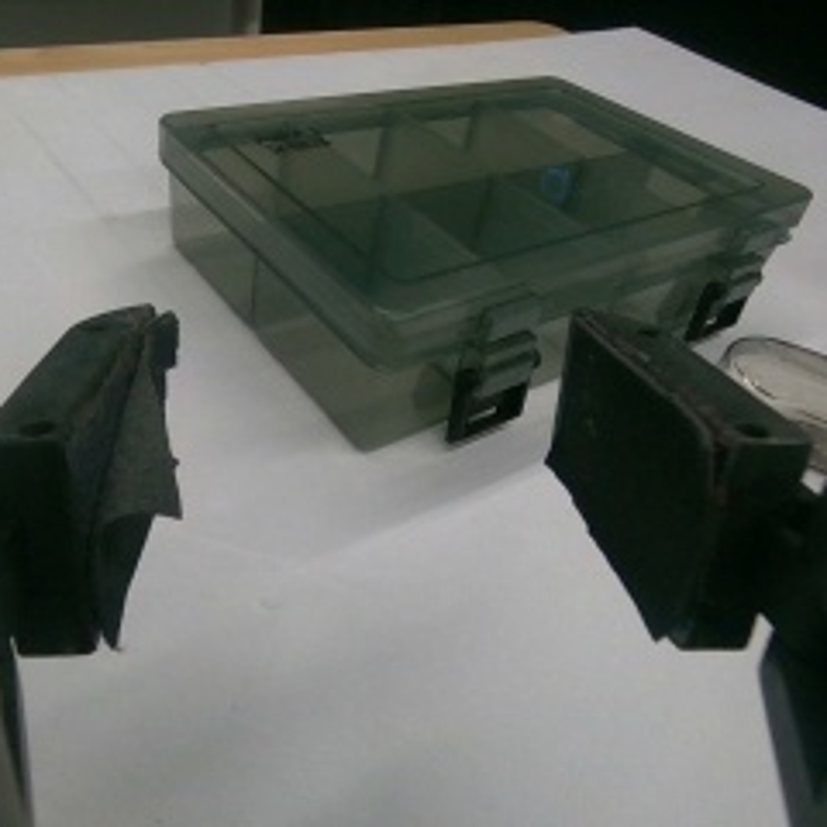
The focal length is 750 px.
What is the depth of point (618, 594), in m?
0.186
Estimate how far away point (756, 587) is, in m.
0.081
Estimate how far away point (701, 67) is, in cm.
59.2
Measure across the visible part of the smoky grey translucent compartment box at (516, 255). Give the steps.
Real span ~ 20.4 cm
Edge pixels: (213, 285), (786, 230)
Span in the image = sqrt((786 - 213)**2 + (285 - 230)**2) = 576 px
